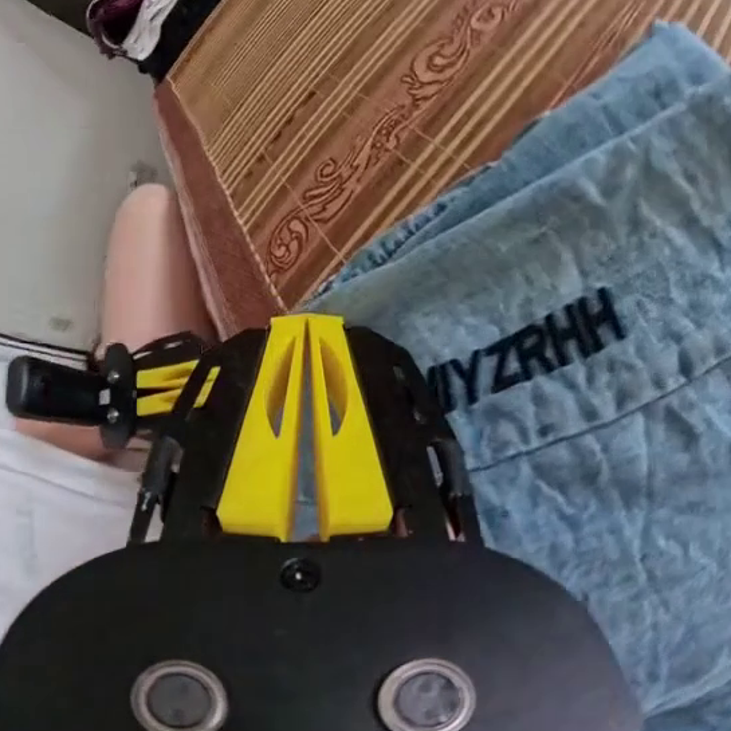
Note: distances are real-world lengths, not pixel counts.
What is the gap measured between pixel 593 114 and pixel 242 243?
452 millimetres

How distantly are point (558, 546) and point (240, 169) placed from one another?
1.996 feet

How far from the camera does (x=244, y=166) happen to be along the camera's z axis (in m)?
0.52

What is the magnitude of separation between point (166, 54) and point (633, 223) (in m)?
1.46

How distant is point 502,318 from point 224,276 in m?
0.42

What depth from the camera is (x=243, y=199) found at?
0.51 meters

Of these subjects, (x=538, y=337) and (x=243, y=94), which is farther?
(x=243, y=94)

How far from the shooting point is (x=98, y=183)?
5.830 ft

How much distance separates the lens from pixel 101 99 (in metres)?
1.46

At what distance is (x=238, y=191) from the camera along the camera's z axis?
1.697ft

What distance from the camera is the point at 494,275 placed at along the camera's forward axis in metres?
0.22

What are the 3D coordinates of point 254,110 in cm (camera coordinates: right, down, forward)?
(-18.4, -43.1, 52.7)

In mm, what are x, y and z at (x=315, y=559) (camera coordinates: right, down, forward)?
(-7, 30, 55)

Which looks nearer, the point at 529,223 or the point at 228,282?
the point at 529,223

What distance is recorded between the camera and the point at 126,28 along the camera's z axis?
775 mm

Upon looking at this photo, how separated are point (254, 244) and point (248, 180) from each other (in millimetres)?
121

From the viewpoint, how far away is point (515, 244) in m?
0.21

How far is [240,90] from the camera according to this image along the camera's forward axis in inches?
22.39

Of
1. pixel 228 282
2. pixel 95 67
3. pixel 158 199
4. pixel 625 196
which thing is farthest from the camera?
pixel 95 67

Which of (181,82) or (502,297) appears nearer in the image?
(502,297)

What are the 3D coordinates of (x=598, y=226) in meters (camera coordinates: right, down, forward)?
(0.137, -0.071, 0.187)

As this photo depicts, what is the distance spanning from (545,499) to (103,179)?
8.630 ft

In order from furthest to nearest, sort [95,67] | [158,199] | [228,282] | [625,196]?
[95,67], [158,199], [228,282], [625,196]
